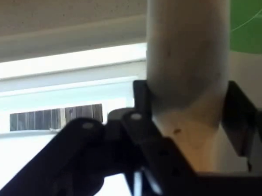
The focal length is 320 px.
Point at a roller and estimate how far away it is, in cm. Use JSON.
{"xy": [189, 1], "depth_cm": 13.5}
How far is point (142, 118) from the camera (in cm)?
12.4
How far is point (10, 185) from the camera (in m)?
0.089
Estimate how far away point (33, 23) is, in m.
0.614
